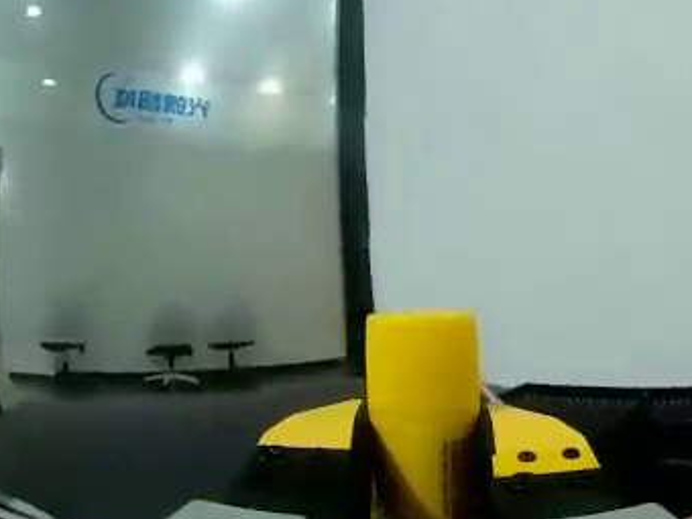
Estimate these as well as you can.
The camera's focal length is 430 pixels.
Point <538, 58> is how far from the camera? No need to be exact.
That's 51 centimeters.
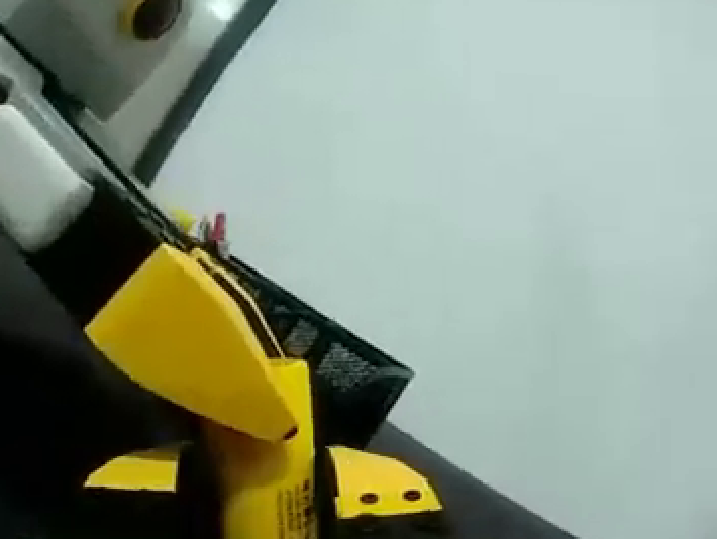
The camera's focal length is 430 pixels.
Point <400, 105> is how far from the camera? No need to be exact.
That's 76 centimeters.
